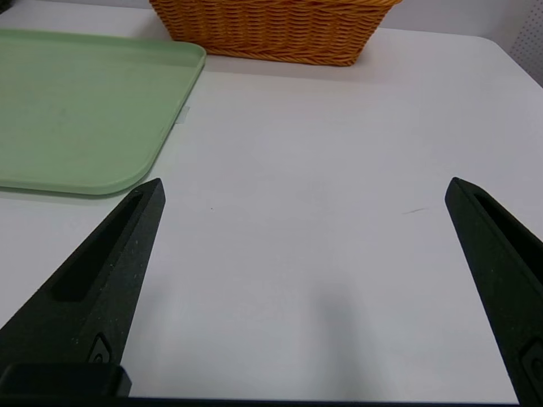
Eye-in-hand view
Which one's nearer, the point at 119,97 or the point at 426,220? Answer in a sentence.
In this photo, of the point at 119,97 and the point at 426,220, the one closer to the camera is the point at 426,220.

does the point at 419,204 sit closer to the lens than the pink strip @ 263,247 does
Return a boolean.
I can't find the pink strip in this picture.

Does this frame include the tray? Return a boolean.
true

